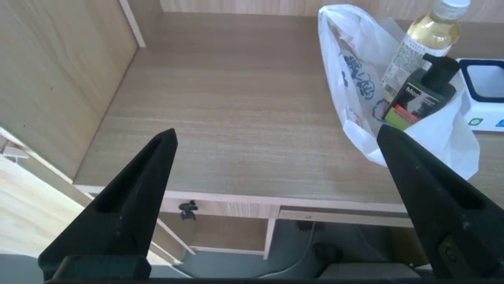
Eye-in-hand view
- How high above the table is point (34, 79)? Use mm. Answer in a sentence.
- It's 128 millimetres up.
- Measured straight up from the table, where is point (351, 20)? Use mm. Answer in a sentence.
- It's 82 millimetres up.
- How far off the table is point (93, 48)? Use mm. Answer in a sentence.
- It's 87 millimetres up.
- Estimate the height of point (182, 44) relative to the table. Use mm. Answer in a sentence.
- Its height is 0 millimetres.
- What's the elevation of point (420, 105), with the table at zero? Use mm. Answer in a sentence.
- Its height is 67 millimetres.
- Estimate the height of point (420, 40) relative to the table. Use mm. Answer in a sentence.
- It's 119 millimetres up.
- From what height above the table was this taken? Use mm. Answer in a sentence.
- It's 343 millimetres up.
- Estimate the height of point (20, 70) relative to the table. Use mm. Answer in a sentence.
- It's 147 millimetres up.
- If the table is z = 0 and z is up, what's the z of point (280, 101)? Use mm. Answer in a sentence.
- Its height is 0 millimetres.
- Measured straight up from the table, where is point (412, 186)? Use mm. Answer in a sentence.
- Its height is 251 millimetres.
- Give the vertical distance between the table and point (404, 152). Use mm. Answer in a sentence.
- Its height is 254 millimetres.
